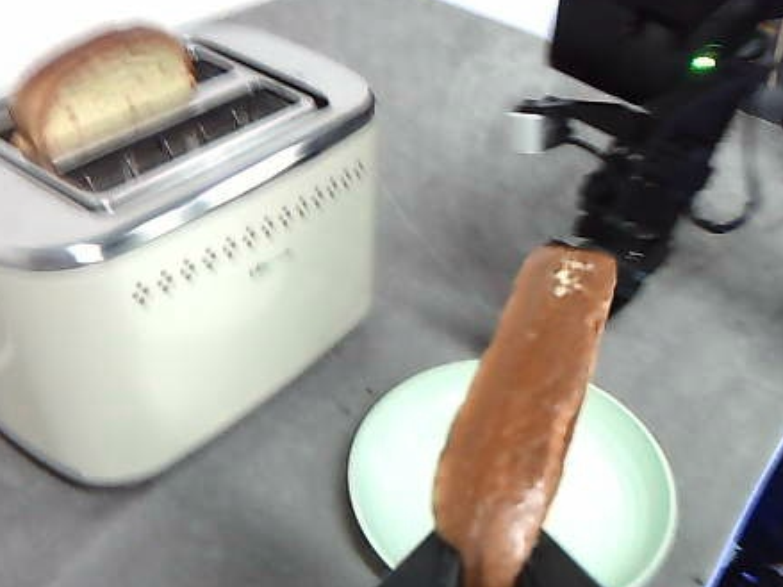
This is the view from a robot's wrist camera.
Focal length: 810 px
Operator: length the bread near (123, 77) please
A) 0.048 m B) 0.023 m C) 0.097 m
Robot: C)
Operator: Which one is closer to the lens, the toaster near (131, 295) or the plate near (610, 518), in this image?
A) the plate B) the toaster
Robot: B)
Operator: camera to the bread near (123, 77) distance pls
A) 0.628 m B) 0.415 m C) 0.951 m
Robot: B)
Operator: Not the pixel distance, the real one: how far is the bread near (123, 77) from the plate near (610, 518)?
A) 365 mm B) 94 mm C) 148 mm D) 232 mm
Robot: A)
